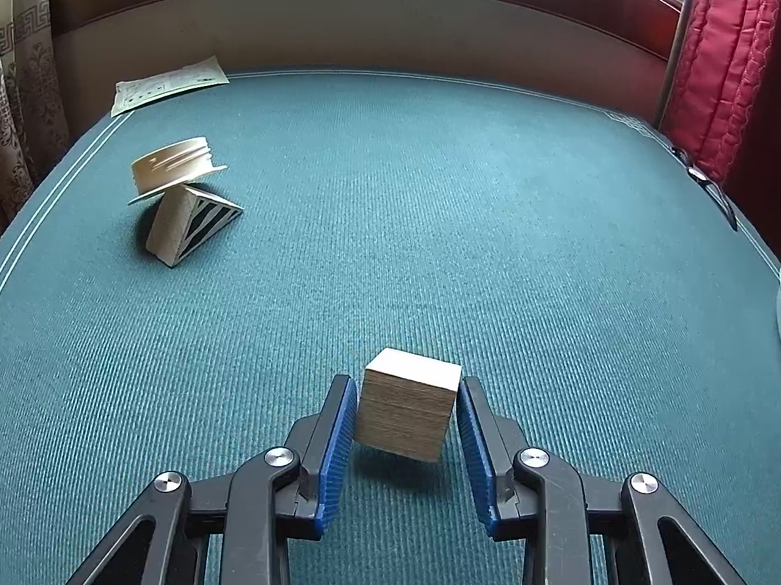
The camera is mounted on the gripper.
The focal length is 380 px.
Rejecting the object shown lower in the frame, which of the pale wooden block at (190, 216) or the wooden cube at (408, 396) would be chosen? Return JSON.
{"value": "the pale wooden block"}

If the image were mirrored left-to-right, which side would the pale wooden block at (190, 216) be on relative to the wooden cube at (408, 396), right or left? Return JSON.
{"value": "right"}

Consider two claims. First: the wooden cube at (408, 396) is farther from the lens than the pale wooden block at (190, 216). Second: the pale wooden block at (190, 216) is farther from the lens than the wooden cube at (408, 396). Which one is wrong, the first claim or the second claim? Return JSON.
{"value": "the first claim"}

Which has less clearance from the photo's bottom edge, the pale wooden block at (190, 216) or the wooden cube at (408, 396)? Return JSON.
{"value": "the wooden cube"}

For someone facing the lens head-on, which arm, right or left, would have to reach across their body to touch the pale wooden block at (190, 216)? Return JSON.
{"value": "left"}

